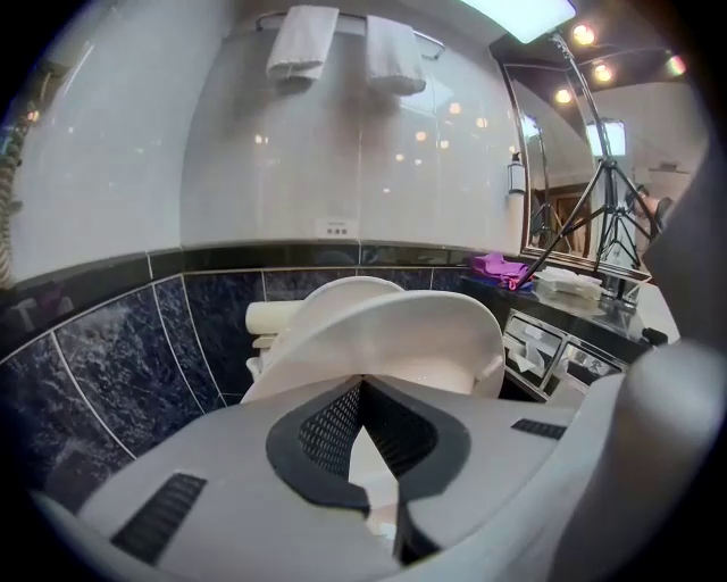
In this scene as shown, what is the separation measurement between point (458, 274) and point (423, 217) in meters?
0.23

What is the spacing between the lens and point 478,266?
19.11 inches

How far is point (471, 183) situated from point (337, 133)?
43.0 centimetres

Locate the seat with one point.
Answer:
(397, 331)

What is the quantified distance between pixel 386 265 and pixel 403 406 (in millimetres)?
398

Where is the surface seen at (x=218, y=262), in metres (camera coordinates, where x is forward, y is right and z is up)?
(0.343, -0.343, 0.063)

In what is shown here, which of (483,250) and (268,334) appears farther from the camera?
(483,250)

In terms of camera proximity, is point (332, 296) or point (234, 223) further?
point (234, 223)

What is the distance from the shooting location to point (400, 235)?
43.7 cm

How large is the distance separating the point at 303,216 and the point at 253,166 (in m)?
0.17

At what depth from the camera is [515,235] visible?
546 mm

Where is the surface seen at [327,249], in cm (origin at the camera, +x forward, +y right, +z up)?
(40.0, -7.9, 9.3)

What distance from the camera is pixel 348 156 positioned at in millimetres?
352

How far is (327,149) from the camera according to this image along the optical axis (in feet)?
1.11

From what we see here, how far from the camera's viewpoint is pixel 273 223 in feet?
1.17

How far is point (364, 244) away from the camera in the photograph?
1.368 ft

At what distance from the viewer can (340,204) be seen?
38.0 centimetres

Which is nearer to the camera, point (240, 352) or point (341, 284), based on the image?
point (341, 284)
